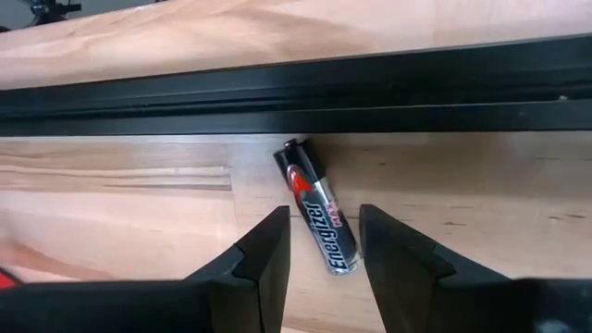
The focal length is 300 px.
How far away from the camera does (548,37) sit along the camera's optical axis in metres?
0.066

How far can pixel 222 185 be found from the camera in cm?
10.9

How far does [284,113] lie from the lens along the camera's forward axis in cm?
8.6

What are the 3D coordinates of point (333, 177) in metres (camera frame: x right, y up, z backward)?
(0.010, -0.003, -0.095)

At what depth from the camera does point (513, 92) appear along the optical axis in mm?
69

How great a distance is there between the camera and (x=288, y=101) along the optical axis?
8.5 centimetres

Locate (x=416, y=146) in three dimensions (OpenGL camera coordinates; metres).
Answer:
(0.032, 0.006, -0.085)

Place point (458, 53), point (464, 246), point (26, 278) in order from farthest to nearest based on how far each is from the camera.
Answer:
point (26, 278) > point (464, 246) > point (458, 53)

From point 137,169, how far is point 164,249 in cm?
3.7

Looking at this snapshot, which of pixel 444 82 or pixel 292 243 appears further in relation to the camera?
pixel 292 243

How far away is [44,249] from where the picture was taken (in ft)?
0.518

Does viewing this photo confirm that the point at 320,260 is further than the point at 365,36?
Yes

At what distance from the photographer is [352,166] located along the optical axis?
3.62 inches

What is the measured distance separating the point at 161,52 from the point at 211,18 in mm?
22

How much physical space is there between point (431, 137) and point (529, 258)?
46 millimetres

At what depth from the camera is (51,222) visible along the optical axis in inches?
5.84

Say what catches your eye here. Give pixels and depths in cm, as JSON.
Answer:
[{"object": "black rail", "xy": [296, 97], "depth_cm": 8.4}, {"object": "black battery", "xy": [318, 222], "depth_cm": 9.4}]

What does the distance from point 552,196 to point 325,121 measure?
0.208 ft
